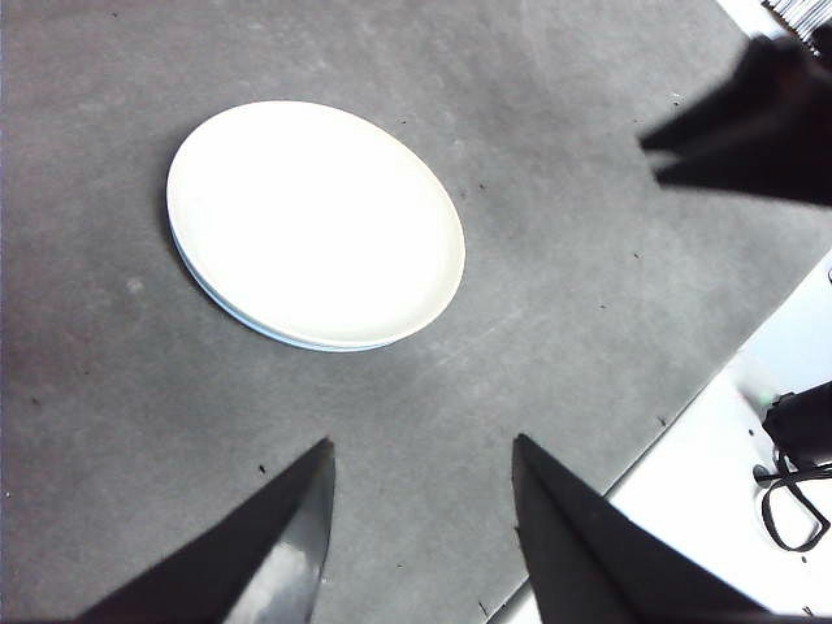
How far off is the white plate near (x=316, y=228) from whoever took this picture?
a) 42.5 cm b) 78.6 cm
-> a
Which side of the fingers is the white plate near (x=316, y=228) on, and how far over?
a) 8.0 cm to the left b) 8.0 cm to the right
-> a
